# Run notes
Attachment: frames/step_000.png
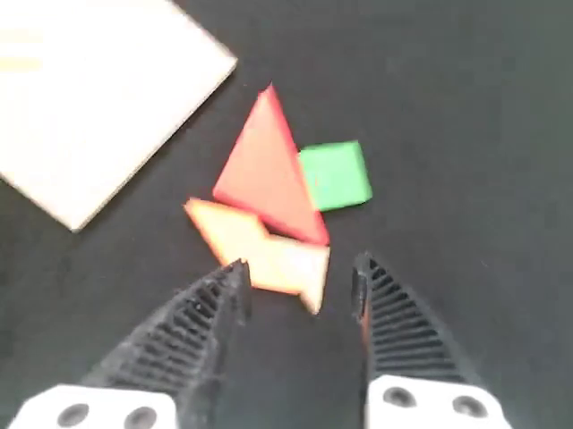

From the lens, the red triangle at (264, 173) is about 22 centimeters away.
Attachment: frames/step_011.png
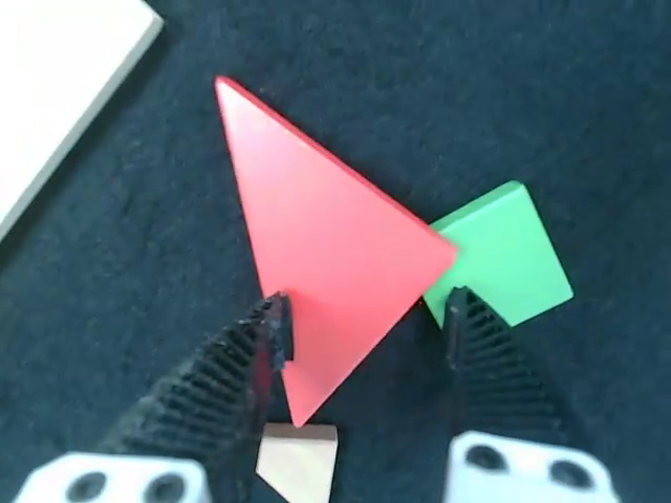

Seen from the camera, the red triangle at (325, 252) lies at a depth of 12 centimeters.
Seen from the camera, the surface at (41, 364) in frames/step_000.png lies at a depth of 18 centimeters.
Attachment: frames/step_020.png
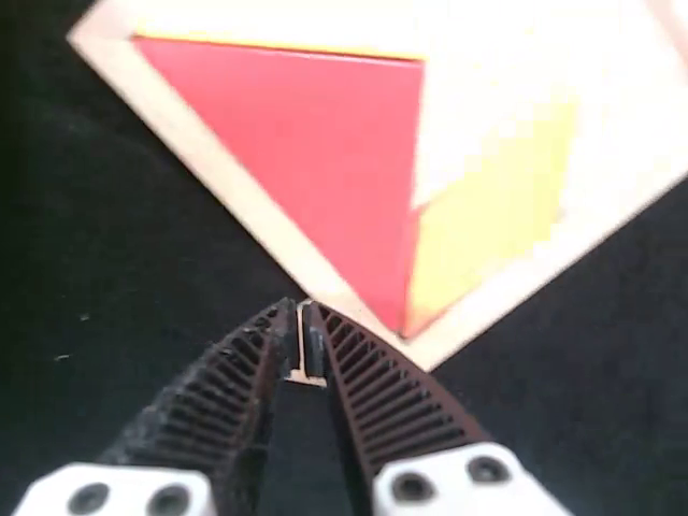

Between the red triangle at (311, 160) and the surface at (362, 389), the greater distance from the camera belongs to the red triangle at (311, 160).
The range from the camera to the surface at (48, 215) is 13 centimeters.
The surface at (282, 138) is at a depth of 12 centimeters.
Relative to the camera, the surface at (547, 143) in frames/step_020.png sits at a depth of 12 centimeters.
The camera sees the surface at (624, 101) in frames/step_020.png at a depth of 12 centimeters.
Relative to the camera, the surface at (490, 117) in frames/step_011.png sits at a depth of 12 centimeters.
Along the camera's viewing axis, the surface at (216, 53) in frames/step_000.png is 22 centimeters out.
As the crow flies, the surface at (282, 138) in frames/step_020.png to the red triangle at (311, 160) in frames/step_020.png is 1 centimeter.
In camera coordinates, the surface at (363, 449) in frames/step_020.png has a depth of 8 centimeters.
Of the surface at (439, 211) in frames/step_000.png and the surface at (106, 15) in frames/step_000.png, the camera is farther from the surface at (439, 211) in frames/step_000.png.
